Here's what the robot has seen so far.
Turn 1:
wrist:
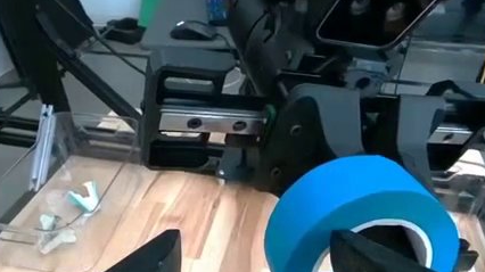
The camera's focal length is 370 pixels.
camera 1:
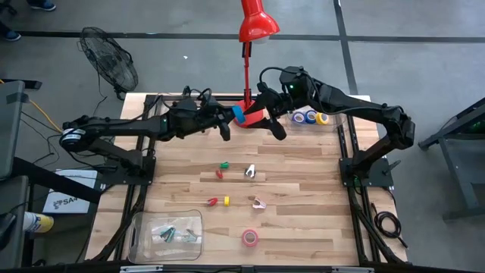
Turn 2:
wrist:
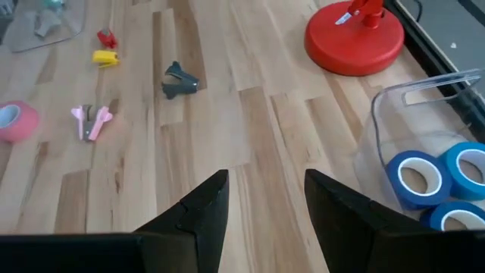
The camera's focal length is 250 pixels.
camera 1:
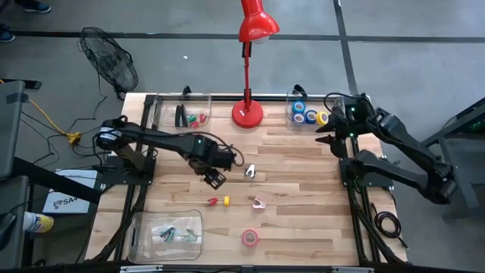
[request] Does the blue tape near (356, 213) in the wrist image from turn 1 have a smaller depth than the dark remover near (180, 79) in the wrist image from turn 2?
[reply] Yes
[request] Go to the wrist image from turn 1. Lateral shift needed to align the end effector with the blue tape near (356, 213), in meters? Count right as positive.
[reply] 0.027
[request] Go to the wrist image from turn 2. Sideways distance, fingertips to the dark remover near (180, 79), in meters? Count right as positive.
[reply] -0.116
